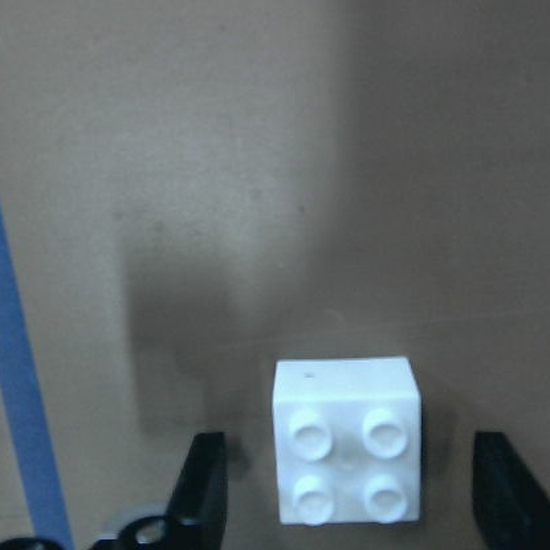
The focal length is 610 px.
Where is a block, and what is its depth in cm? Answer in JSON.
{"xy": [346, 412], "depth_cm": 13.7}
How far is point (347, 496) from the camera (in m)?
0.141
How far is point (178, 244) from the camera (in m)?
0.146
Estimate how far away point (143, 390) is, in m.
0.156
